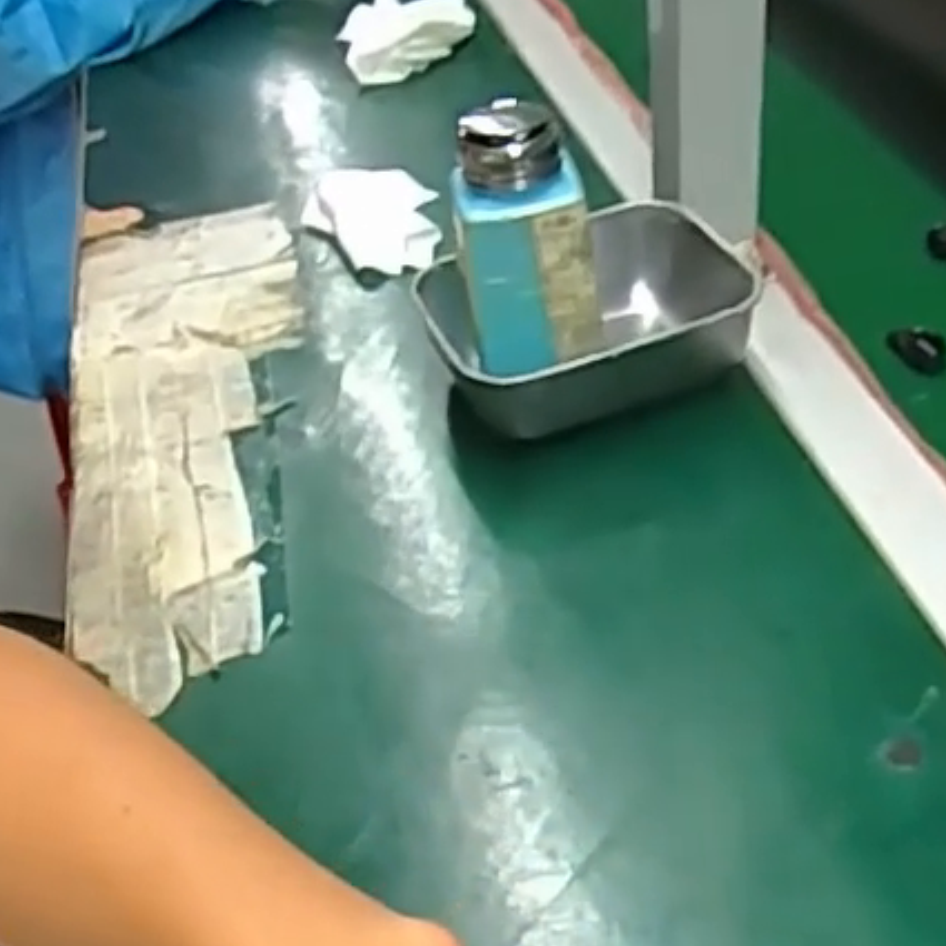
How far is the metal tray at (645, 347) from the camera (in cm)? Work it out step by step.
Endpoints: (448, 371), (755, 268)
Real span ≈ 14.4 cm
Span in the image = √((755 - 448)² + (371 - 268)²) = 324 px
Focal length ≈ 1300 px
Distance from the camera = focal length · real span / span in the image = 1300 · 14.4 / 324 = 57.8 cm
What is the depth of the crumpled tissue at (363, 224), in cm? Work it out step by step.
Endpoints: (301, 227), (439, 227)
Real span ≈ 7.7 cm
Span in the image = 439 - 301 = 138 px
Distance from the camera = focal length · real span / span in the image = 1300 · 7.7 / 138 = 72.5 cm
